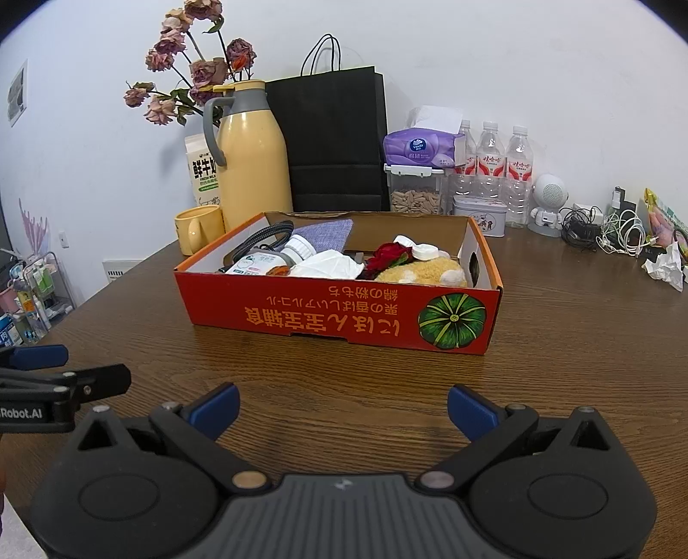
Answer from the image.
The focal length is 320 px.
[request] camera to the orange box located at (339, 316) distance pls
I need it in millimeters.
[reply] 290 millimeters
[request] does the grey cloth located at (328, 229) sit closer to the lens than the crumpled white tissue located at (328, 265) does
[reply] no
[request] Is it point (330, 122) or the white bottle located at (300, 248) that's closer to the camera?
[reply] the white bottle located at (300, 248)
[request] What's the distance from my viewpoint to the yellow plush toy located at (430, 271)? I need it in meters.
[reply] 0.31 meters
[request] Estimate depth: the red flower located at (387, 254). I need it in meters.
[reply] 0.33 meters
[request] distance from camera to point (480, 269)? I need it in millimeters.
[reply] 319 millimeters
